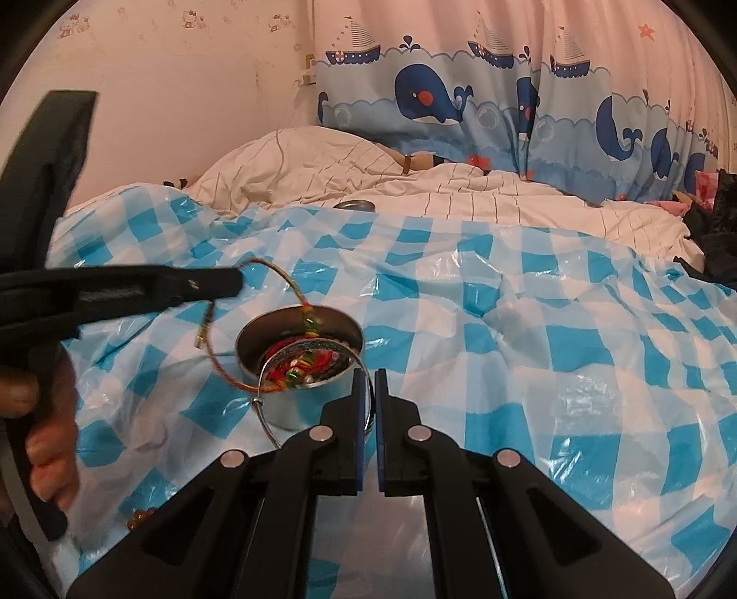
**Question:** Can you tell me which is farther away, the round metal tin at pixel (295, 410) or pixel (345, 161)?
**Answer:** Pixel (345, 161) lies farther out.

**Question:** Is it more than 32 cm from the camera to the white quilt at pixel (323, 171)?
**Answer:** Yes

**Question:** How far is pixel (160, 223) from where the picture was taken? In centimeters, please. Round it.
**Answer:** It's 40 cm away.

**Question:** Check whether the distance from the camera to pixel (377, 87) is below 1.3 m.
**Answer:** Yes

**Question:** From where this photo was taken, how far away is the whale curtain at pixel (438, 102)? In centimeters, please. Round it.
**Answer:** Depth: 74 cm.

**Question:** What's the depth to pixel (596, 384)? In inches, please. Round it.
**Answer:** It's 6 in away.

